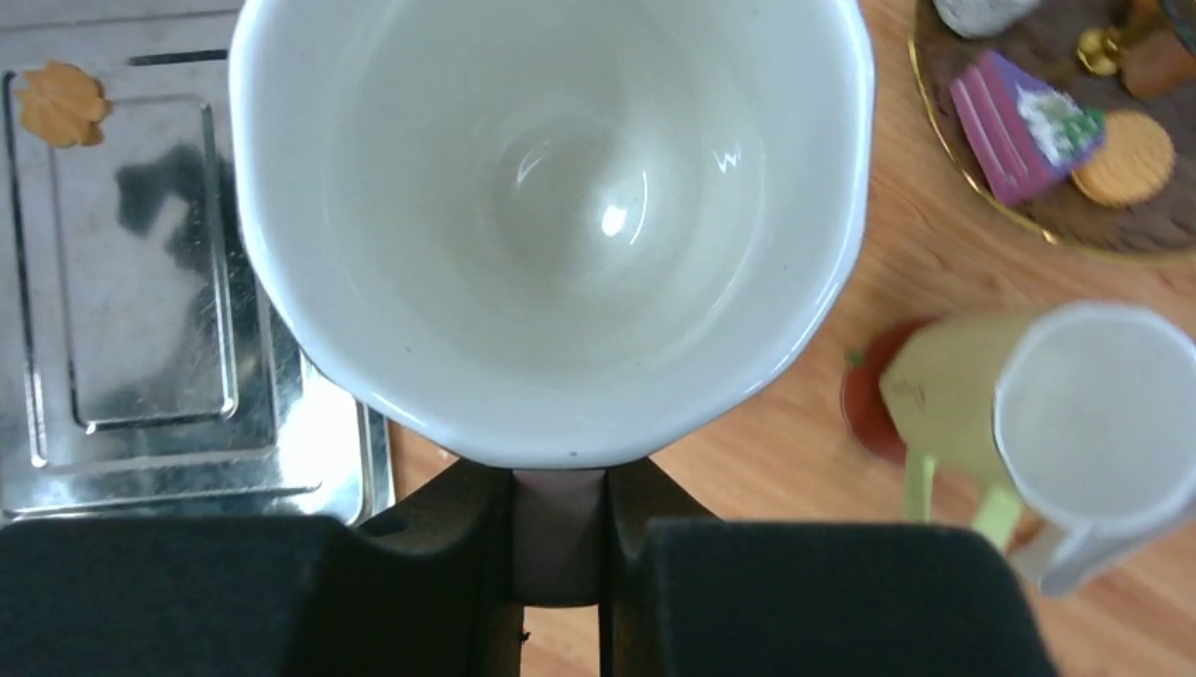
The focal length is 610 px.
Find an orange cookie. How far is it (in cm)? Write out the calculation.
Location: (1126, 160)
Edges: (1103, 206), (1152, 119)
Apparent size = √((1152 − 1103)² + (206 − 119)²) = 100 px
Real size ≈ 5.0 cm
Distance = focal length × real size ÷ apparent size = 610 × 5.0 ÷ 100 = 30.5 cm
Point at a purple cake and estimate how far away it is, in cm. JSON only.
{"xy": [1023, 106], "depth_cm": 29.1}
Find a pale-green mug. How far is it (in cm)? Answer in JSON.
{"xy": [1081, 416], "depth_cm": 22.9}
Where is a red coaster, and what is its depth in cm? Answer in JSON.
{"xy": [863, 408], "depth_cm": 33.0}
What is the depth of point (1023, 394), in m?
0.220
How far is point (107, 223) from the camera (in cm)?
32.8
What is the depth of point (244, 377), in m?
0.328
